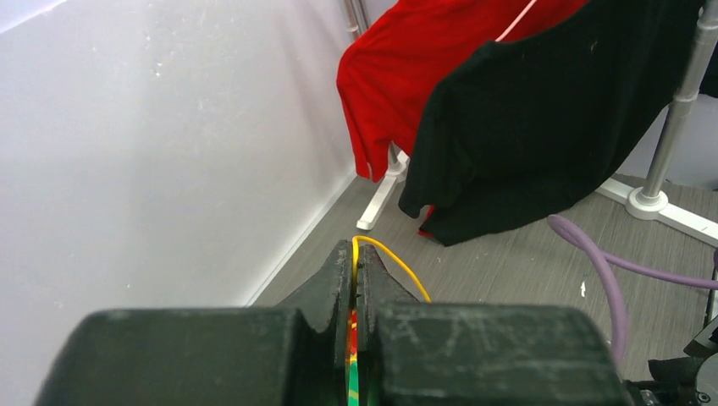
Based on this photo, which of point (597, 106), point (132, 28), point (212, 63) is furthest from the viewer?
point (212, 63)

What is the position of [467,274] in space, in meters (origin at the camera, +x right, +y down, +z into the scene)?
(0.204, 0.129, 0.683)

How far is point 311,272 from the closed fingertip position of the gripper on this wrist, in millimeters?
662

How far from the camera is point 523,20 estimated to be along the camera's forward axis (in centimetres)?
50.3

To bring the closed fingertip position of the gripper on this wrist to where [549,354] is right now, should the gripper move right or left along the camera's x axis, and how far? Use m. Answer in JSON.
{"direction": "right", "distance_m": 0.019}

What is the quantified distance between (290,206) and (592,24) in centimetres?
62.9

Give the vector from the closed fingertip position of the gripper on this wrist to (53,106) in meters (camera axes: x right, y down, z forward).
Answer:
(-0.384, -0.144, 0.309)

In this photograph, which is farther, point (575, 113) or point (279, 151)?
point (279, 151)

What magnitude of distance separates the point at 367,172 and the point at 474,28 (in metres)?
0.343

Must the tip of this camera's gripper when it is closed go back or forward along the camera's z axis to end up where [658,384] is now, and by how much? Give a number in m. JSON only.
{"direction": "forward", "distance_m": 0.118}

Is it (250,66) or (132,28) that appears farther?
(250,66)

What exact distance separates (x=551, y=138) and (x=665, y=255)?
0.899ft

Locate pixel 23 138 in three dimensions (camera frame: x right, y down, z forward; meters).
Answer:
(-0.412, -0.082, 0.444)

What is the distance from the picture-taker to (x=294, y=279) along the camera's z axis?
801 millimetres

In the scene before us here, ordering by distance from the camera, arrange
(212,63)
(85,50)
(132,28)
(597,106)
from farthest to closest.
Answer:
(212,63)
(597,106)
(132,28)
(85,50)

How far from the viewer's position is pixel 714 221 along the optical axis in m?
0.619

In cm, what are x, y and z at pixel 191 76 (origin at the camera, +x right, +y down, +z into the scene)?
(-26.9, -20.8, 58.5)

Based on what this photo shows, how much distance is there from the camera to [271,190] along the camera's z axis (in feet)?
2.542

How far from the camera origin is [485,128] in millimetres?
567

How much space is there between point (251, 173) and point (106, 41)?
312 mm

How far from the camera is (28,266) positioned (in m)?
0.481

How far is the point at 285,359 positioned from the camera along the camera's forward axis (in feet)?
0.114

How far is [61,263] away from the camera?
0.508 meters

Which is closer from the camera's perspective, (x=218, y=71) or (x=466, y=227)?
(x=218, y=71)

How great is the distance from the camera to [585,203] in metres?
0.707

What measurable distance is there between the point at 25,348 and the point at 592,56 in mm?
873

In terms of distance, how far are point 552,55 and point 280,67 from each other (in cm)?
47.8
